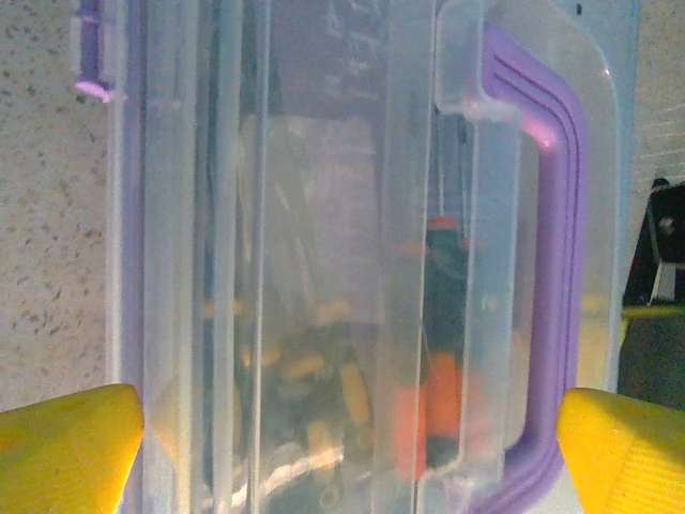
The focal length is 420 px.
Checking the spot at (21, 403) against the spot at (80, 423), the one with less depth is the spot at (80, 423).
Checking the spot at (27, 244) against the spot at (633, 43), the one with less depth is the spot at (27, 244).
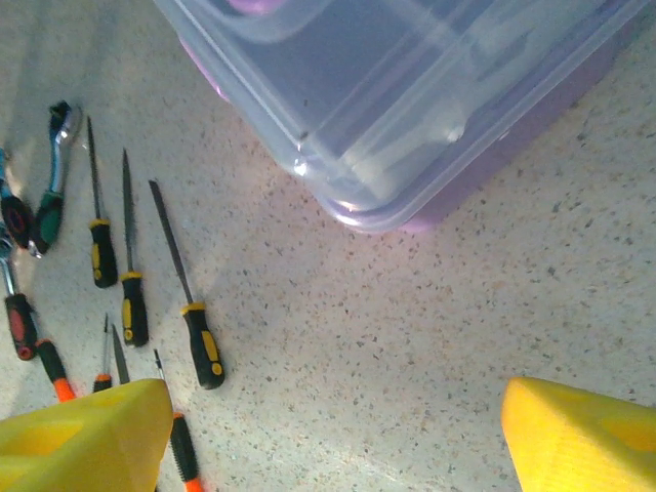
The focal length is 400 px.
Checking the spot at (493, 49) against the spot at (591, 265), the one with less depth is the spot at (493, 49).
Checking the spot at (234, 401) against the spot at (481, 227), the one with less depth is the spot at (481, 227).
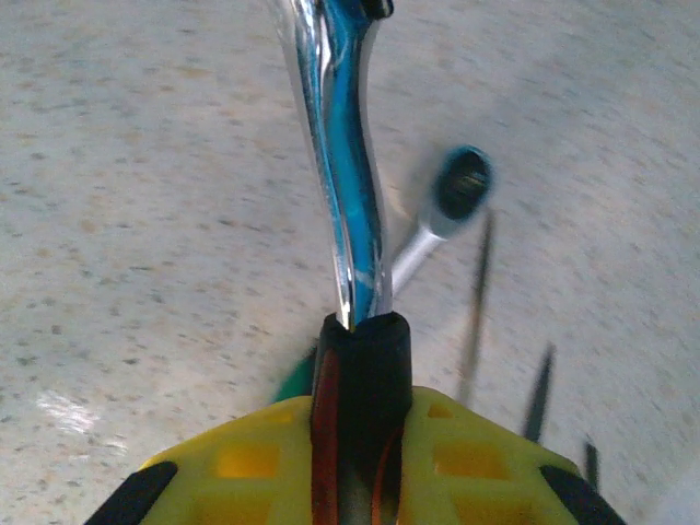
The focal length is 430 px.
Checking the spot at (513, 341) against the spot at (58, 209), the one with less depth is the spot at (58, 209).
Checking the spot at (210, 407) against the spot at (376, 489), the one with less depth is the spot at (376, 489).
